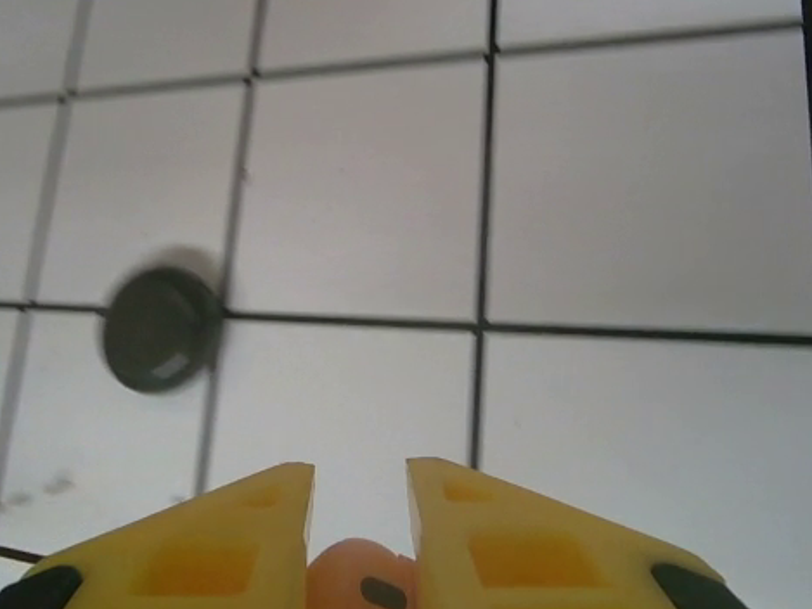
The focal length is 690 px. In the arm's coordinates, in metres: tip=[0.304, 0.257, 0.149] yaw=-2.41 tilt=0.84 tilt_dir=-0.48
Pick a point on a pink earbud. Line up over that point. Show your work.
Pink earbud: pixel (366, 597)
Going straight down, the gripper lands at: (520, 474)
Error right in the picture: about 0.003 m
Error up in the picture: about -0.011 m
Picture right, in the arm's axes = (cos(yaw), sin(yaw)) = (cos(-2.41), sin(-2.41)) = (-0.744, -0.668)
Picture up, in the arm's axes = (-sin(yaw), cos(yaw)) = (0.668, -0.744)
Move = error right * picture right + error up * picture up = 0.003 * (-0.744, -0.668) + (-0.011) * (0.668, -0.744) = (-0.010, 0.006) m
Target = tip + move = (0.304, 0.257) + (-0.010, 0.006) = (0.294, 0.263) m
Length of the move = sqrt((-0.010)^2 + 0.006^2) = 0.012 m
Lined up to begin with (within 0.02 m)? 0.012 < 0.02, so yes
